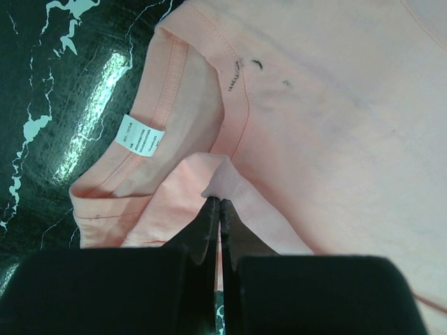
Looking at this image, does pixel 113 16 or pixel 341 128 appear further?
pixel 341 128

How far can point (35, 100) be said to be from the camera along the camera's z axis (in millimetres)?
199

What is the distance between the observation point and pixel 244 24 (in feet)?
0.617

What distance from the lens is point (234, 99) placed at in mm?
208

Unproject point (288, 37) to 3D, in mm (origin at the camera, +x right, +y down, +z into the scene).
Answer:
(47, -98, 199)

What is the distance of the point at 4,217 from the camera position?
9.22 inches

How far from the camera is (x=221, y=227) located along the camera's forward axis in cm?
10.1

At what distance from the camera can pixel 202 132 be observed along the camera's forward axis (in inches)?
8.51

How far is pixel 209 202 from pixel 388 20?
20.0cm

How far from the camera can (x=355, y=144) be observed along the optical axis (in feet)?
0.816

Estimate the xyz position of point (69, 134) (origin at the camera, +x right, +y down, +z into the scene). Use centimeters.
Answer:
(-12.2, -2.8, 21.3)

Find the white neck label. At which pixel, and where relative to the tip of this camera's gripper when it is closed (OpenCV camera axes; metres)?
[139,138], offset (-0.060, -0.043, 0.051)

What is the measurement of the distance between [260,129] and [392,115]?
12.4cm

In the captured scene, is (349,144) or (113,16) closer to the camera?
(113,16)

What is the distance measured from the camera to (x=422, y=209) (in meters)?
0.303

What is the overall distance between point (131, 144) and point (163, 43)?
0.074 metres

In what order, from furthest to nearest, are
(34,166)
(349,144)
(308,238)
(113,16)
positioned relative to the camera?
(308,238) > (349,144) > (34,166) > (113,16)

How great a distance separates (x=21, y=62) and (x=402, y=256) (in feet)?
1.430
